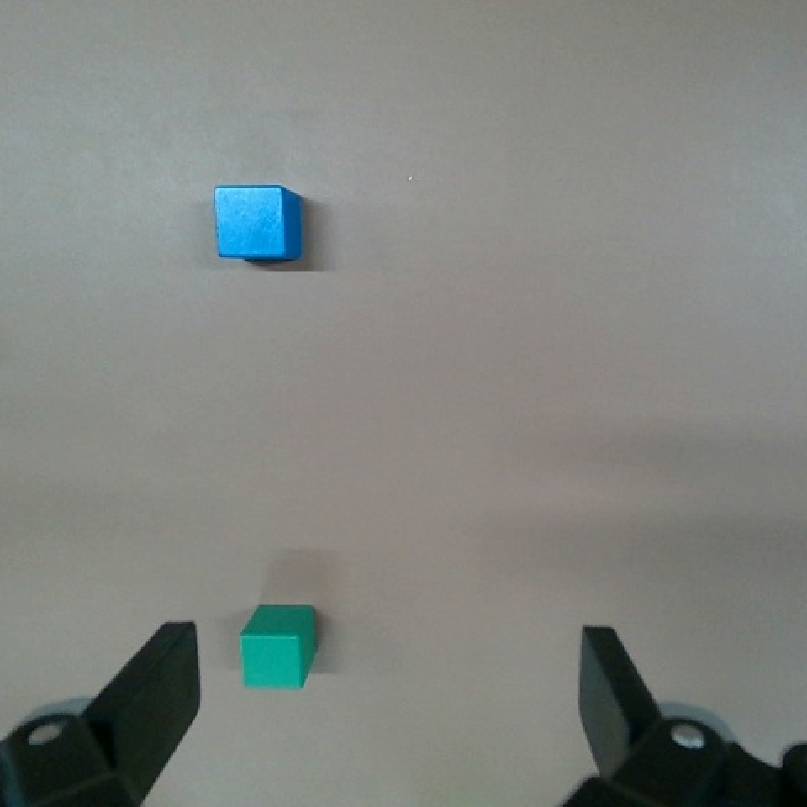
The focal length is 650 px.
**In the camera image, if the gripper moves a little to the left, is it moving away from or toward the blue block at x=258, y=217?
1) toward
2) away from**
1

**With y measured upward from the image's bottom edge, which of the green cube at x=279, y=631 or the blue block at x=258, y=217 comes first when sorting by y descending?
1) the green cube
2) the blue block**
2

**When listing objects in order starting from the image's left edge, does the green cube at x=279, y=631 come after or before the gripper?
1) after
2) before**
2

